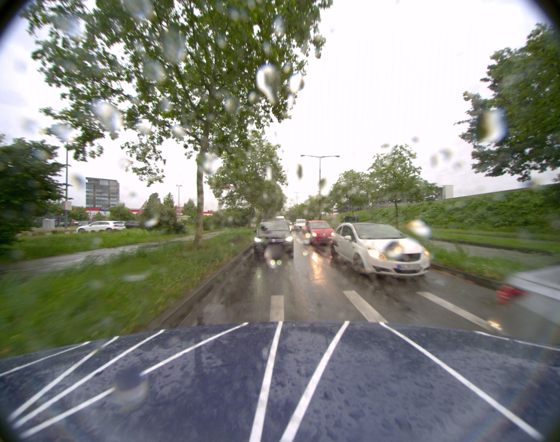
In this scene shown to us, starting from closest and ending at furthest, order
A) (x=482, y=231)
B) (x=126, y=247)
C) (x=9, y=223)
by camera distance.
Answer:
(x=9, y=223)
(x=126, y=247)
(x=482, y=231)

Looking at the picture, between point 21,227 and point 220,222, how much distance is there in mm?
28240

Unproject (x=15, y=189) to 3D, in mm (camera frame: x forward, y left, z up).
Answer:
(7118, 9606, 1207)

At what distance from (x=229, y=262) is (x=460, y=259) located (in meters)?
7.10

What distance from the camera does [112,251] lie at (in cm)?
1078

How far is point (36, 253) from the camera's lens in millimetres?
8486

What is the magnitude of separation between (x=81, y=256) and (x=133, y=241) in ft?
14.7

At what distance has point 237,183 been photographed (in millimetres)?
22408

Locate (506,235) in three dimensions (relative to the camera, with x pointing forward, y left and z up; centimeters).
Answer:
(1804, -2066, -108)

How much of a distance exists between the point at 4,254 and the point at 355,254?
1399 centimetres

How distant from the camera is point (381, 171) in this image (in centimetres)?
2341

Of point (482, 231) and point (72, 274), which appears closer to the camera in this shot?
point (72, 274)

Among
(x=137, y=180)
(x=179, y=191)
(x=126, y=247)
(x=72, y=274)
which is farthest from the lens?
(x=179, y=191)

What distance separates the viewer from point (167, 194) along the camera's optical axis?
33.6m

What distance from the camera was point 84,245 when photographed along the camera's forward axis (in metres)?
12.6

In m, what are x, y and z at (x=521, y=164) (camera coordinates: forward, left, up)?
(15.20, -18.62, 4.51)

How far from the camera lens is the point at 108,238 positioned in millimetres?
14583

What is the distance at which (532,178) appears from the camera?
655 inches

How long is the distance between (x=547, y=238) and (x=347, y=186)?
80.4 ft

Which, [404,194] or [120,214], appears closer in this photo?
[404,194]

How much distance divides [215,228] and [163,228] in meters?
13.9

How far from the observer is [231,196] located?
24756mm

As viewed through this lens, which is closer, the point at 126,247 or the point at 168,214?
the point at 126,247
